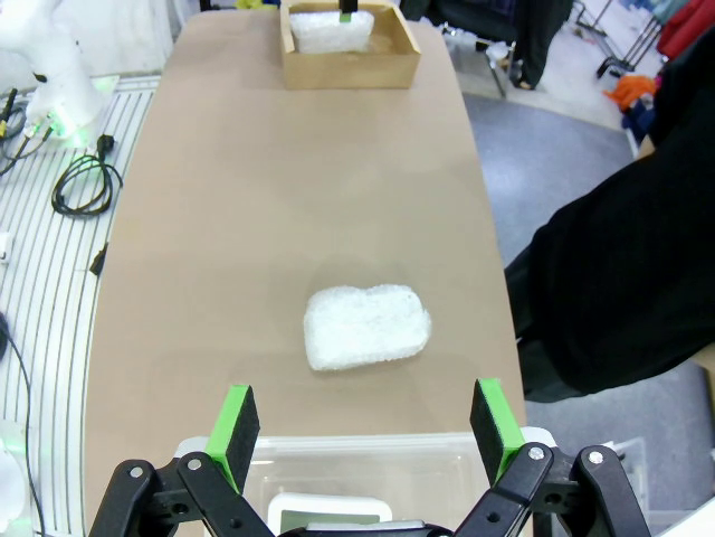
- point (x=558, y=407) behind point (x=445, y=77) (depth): 714 mm
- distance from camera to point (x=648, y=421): 1528 mm
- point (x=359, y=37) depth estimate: 707 mm
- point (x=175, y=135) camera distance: 613 mm
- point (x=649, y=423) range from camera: 1524 mm
